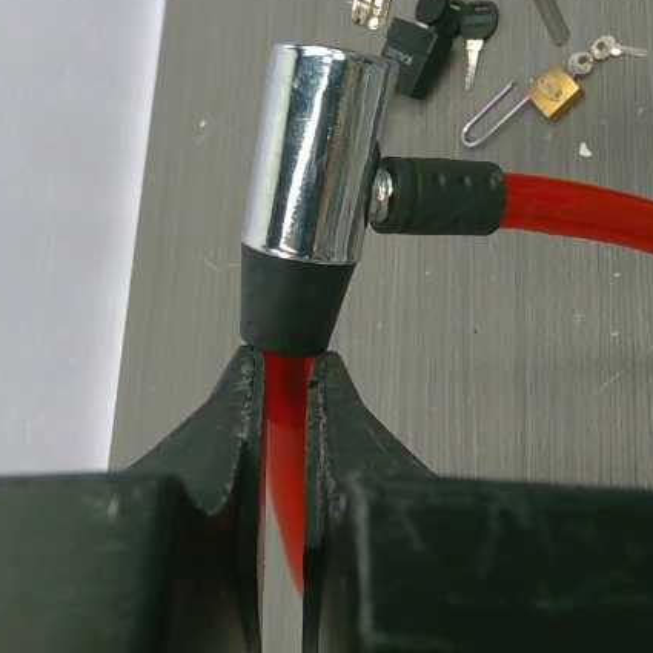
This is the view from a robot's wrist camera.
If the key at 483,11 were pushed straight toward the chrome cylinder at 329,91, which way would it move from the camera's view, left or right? left
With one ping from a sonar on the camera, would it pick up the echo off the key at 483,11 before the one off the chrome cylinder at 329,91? no
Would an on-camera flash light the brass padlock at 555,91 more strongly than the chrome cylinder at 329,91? no
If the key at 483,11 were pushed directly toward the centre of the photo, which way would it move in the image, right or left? left
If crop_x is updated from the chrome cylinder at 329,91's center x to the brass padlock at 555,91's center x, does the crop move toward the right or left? right
